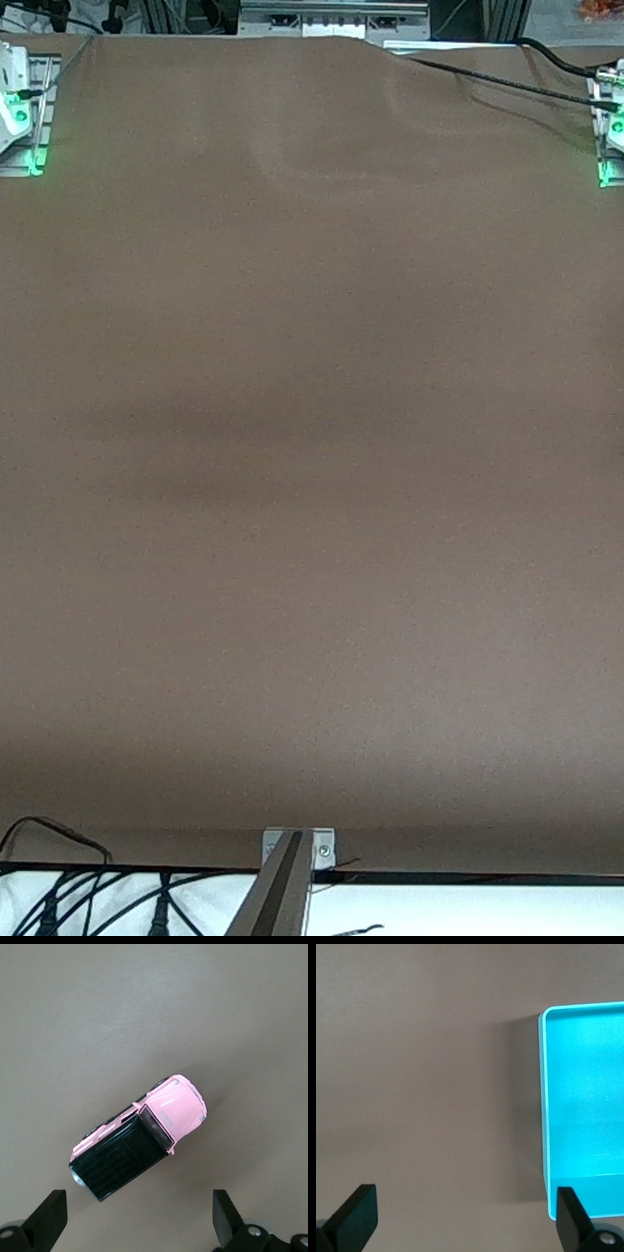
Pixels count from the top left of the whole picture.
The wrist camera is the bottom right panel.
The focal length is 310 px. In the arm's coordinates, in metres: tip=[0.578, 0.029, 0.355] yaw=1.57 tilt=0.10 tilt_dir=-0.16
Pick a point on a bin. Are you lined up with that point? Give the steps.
Bin: at (545, 1111)
Going straight down, the gripper lands at: (483, 1072)
Gap right in the picture ~ 0.090 m
Gap up in the picture ~ -0.044 m
Picture right, in the arm's axes = (cos(yaw), sin(yaw)) = (cos(1.57), sin(1.57)) = (0.001, 1.000)
Picture up, in the arm's axes = (-sin(yaw), cos(yaw)) = (-1.000, 0.001)
Move = gap right * picture right + gap up * picture up = 0.090 * (0.001, 1.000) + (-0.044) * (-1.000, 0.001) = (0.044, 0.090) m
Goal = tip + move = (0.578, 0.029) + (0.044, 0.090) = (0.622, 0.119) m
Distance to move = sqrt(0.044**2 + 0.090**2) = 0.100 m
Lined up (within 0.02 m)? 0.100 >= 0.02, so no
